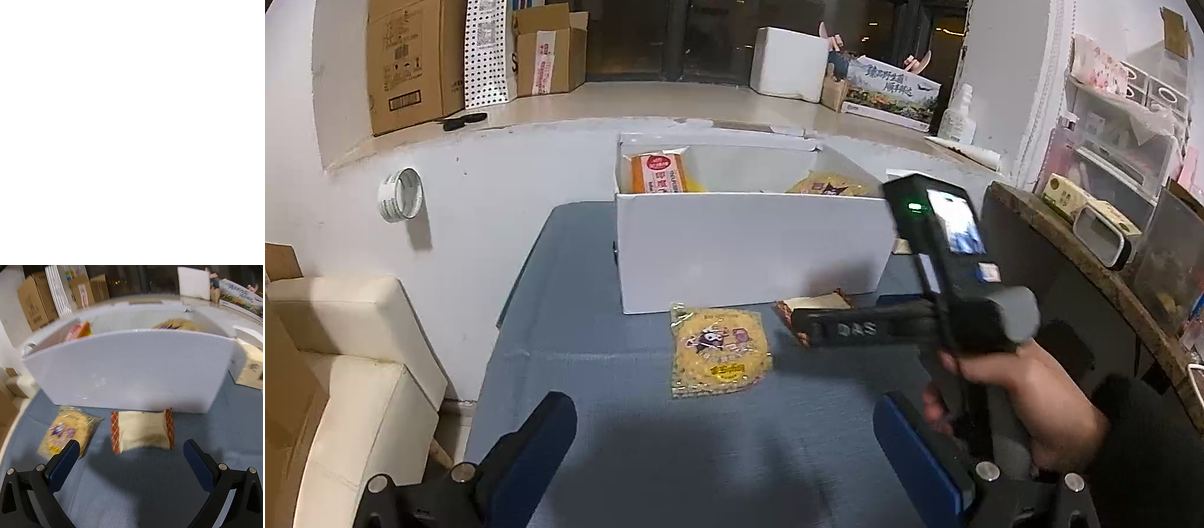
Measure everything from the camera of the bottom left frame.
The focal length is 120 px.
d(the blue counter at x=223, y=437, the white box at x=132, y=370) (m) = 0.153
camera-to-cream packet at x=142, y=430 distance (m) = 0.146
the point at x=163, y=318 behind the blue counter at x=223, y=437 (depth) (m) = 0.107
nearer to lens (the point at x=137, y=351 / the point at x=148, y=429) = point at x=137, y=351
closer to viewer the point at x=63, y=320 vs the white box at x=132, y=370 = white box at x=132, y=370
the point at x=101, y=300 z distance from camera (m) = 0.563
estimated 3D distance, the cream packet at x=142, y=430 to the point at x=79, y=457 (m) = 0.094
